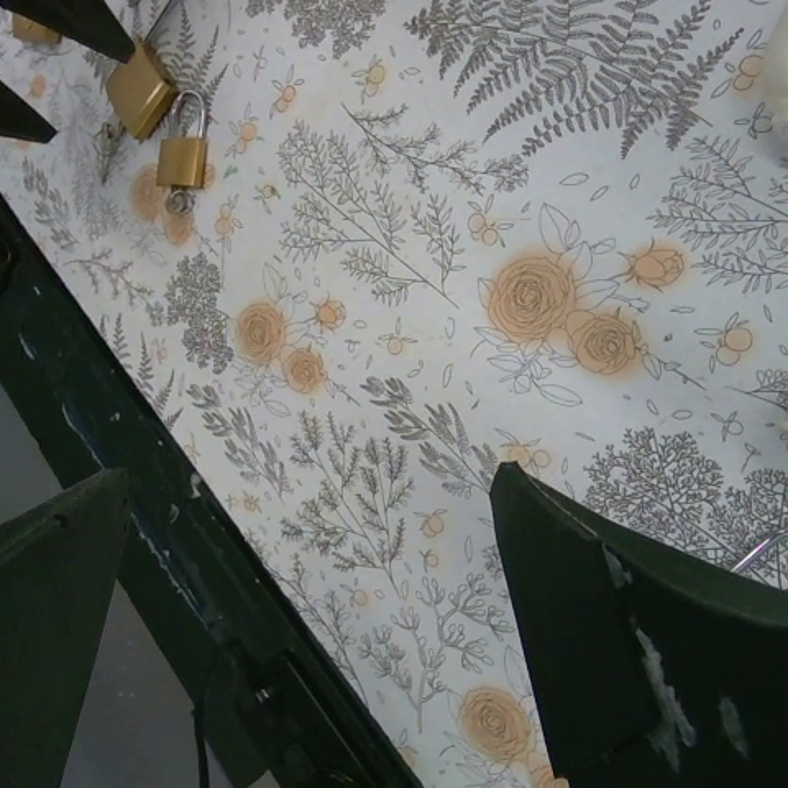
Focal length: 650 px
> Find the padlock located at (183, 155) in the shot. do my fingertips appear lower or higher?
lower
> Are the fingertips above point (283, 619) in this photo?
yes
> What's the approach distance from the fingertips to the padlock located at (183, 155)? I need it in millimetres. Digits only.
316
